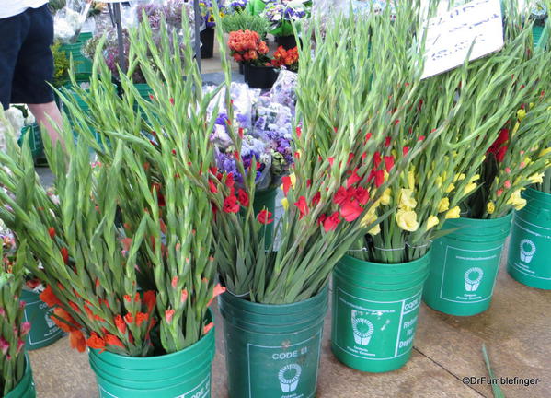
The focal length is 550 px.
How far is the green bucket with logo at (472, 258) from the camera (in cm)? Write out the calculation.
Edge pixels: (476, 219), (450, 315)
Real span ≈ 31.7 cm
Span in the image = √((476 − 450)² + (315 − 219)²) = 99 px
Depth = focal length × real span / span in the image = 550 × 31.7 / 99 = 176.1 cm
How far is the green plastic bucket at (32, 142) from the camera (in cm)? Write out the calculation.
Edge pixels: (27, 124), (34, 159)
Real span ≈ 20.2 cm
Span in the image = √((34 − 27)² + (159 − 124)²) = 36 px
Depth = focal length × real span / span in the image = 550 × 20.2 / 36 = 308.6 cm
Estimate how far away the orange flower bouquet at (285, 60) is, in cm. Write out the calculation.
Edge pixels: (272, 59), (298, 59)
Real span ≈ 19.3 cm
Span in the image = 298 − 272 = 26 px
Depth = focal length × real span / span in the image = 550 × 19.3 / 26 = 408.3 cm
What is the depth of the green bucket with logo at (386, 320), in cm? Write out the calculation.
Edge pixels: (380, 263), (380, 372)
Real span ≈ 29.5 cm
Span in the image = 372 − 263 = 109 px
Depth = focal length × real span / span in the image = 550 × 29.5 / 109 = 148.9 cm
